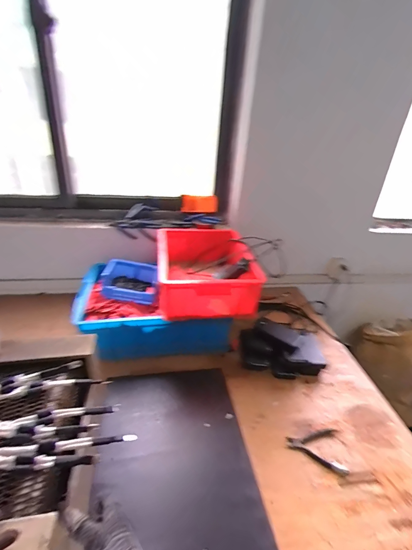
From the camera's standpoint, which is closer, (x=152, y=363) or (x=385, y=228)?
(x=152, y=363)

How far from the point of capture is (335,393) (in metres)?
0.867

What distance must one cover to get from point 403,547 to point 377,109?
1.258 metres

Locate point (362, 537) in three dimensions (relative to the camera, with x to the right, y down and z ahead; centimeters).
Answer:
(30.9, 51.8, 58.5)

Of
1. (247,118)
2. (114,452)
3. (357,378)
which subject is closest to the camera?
(114,452)

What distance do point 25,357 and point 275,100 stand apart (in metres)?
1.042

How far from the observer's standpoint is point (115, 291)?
37.48 inches

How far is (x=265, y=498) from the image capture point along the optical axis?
62.4 centimetres

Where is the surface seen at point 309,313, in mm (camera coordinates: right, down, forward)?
(437, 165, 1253)

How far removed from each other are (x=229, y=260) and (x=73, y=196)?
627 millimetres

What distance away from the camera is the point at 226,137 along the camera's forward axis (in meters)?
1.083

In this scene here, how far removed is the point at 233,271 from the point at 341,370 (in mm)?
476

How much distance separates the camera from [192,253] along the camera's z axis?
3.762 feet

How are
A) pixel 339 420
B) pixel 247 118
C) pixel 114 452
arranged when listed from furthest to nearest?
pixel 247 118
pixel 339 420
pixel 114 452

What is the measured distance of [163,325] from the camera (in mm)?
893

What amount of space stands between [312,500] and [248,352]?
0.417m

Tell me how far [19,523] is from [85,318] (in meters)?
0.540

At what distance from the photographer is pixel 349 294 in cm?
137.2

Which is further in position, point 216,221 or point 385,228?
point 385,228

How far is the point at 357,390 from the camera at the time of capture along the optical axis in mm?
881

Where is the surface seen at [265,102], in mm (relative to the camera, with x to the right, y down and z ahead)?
(198, -573, 981)

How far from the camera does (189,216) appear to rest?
1187 mm
